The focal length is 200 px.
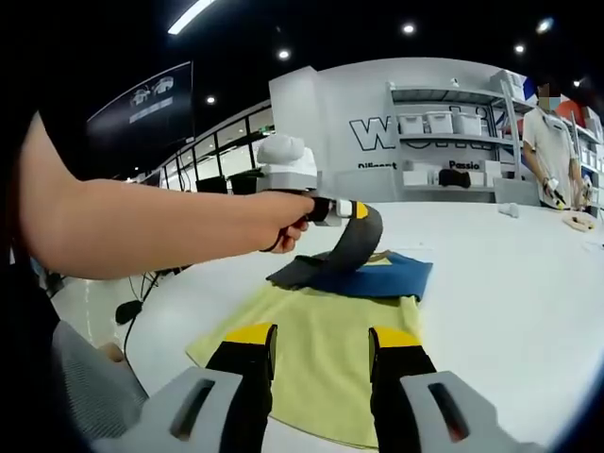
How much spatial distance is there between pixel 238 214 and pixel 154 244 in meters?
0.080

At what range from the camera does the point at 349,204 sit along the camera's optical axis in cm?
26.5

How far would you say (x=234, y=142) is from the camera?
3740 millimetres

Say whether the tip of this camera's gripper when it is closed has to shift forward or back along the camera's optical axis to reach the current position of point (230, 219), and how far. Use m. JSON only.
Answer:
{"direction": "forward", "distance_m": 0.037}

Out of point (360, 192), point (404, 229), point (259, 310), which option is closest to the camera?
point (259, 310)

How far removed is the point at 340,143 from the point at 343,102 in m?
0.631

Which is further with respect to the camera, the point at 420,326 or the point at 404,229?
the point at 404,229

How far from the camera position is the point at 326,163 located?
8.244ft

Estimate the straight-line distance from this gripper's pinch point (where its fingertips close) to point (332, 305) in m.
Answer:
0.213

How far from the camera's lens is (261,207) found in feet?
0.626

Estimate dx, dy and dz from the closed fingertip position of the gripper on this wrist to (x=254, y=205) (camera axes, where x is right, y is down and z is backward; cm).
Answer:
(-6.8, -8.6, -5.8)

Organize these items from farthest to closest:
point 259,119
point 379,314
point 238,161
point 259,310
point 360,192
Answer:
1. point 238,161
2. point 259,119
3. point 360,192
4. point 259,310
5. point 379,314

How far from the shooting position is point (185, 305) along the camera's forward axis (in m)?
0.378

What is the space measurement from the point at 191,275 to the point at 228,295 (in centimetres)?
23.3

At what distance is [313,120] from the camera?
2344mm

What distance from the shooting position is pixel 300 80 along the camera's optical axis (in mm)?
2187

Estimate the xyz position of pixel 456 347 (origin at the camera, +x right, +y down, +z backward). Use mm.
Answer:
(189, 147, -183)

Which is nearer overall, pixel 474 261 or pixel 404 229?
pixel 474 261

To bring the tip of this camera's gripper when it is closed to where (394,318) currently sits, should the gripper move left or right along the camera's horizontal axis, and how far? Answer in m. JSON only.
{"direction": "right", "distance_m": 0.114}

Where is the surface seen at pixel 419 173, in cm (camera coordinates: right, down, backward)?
(110.7, -66.5, -179.9)

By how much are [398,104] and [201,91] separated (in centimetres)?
330.8

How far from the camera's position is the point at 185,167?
15.298 feet

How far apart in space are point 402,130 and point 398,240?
1.773 metres

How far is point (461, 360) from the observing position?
160mm

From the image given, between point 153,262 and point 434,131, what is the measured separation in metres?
2.266

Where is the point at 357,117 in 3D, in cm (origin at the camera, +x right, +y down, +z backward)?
(59.7, -162.7, -232.4)

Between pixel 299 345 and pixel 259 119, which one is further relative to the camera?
pixel 259 119
